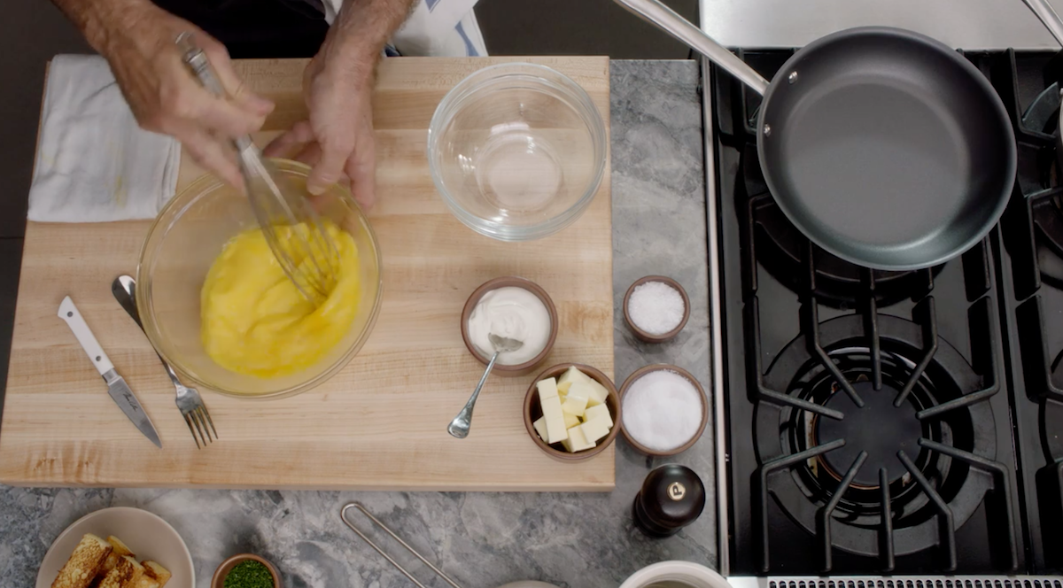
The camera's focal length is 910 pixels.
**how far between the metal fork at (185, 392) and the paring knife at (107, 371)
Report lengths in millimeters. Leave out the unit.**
84

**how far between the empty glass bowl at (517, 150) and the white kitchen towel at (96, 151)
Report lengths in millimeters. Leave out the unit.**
451

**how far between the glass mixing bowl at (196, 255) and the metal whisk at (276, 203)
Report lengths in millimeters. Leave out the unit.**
99

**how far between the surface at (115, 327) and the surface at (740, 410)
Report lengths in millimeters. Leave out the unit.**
649

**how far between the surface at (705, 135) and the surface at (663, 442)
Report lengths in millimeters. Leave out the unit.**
346

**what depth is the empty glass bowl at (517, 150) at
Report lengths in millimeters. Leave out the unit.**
956

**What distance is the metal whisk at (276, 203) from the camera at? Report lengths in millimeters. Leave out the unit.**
893

